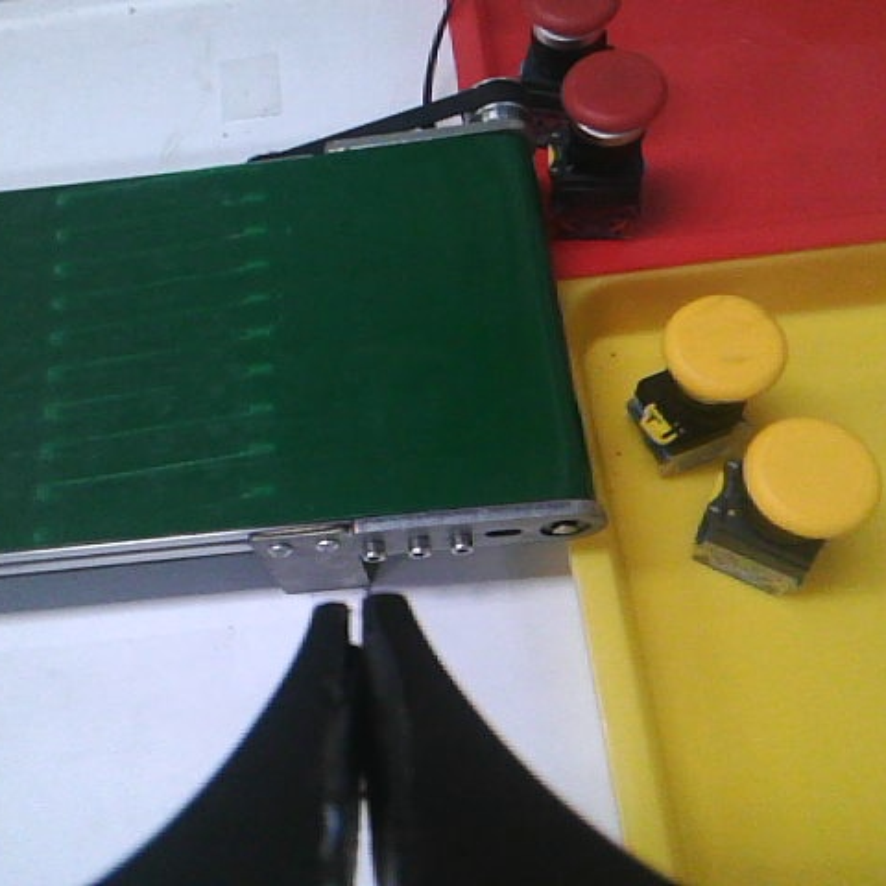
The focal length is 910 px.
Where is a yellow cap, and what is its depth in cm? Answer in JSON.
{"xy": [811, 475], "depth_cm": 27.0}
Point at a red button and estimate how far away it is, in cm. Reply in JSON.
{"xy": [613, 91], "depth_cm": 33.4}
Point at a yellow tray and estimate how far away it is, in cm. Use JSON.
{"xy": [778, 724], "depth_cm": 31.3}
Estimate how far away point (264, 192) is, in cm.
34.4
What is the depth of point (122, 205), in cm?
34.8
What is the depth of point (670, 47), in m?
0.44
